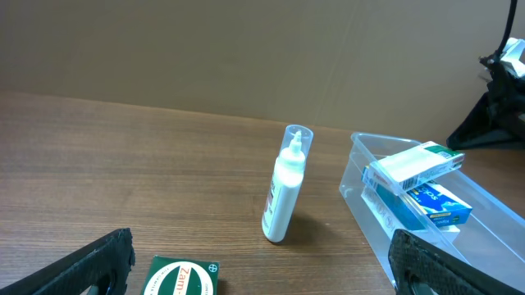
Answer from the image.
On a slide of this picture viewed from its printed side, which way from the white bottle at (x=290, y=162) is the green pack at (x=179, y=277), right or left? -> left
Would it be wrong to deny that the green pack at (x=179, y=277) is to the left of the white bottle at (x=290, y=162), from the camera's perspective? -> yes
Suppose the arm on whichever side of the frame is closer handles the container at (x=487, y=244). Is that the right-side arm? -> yes
